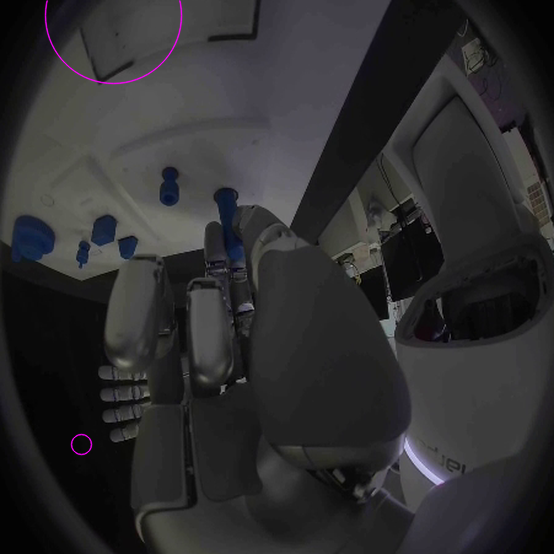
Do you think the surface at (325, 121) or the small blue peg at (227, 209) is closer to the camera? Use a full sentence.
Between the surface at (325, 121) and the small blue peg at (227, 209), the one that comes first in depth is the surface at (325, 121).
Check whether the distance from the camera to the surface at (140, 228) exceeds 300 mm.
no
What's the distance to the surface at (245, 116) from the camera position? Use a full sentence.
Seen from the camera, the surface at (245, 116) lies at a depth of 82 mm.
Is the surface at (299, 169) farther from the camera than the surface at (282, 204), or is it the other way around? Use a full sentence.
Between the surface at (282, 204) and the surface at (299, 169), the one that lies farther from the camera is the surface at (282, 204).
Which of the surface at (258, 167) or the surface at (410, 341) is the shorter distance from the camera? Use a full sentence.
Comparing the surface at (258, 167) with the surface at (410, 341), the nearer to the camera is the surface at (258, 167).
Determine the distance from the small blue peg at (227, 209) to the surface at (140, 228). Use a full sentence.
Between the small blue peg at (227, 209) and the surface at (140, 228), the distance is 100 mm.
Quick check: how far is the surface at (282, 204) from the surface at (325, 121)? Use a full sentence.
A straight line from the surface at (282, 204) to the surface at (325, 121) would be 93 mm long.
